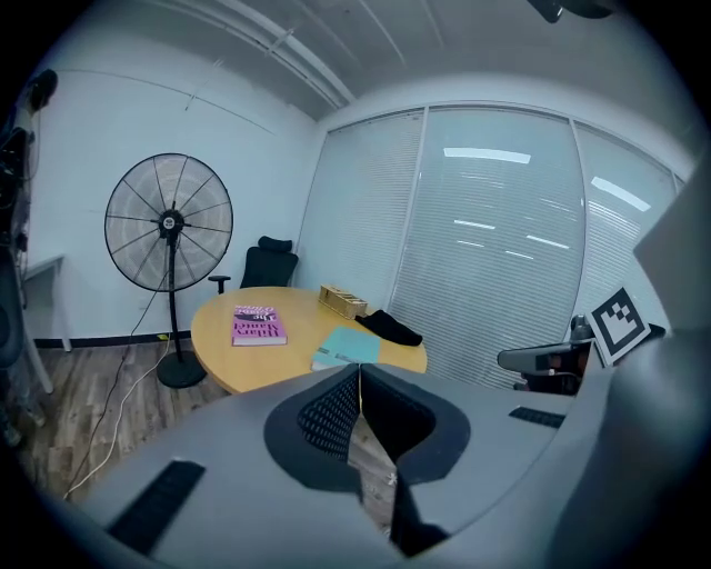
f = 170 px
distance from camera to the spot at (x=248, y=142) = 43 in
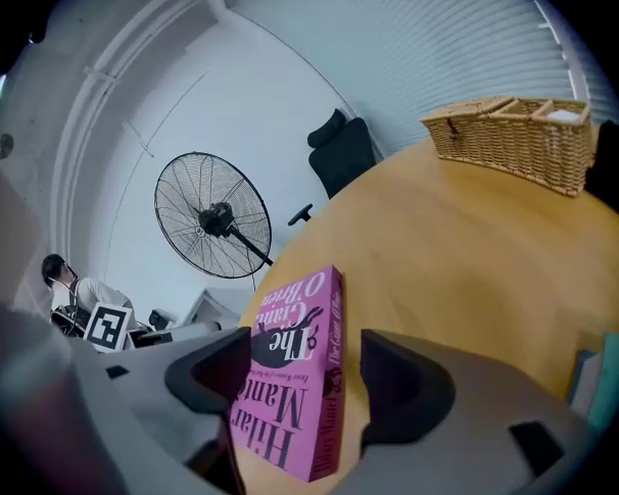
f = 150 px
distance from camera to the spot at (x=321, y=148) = 39 in
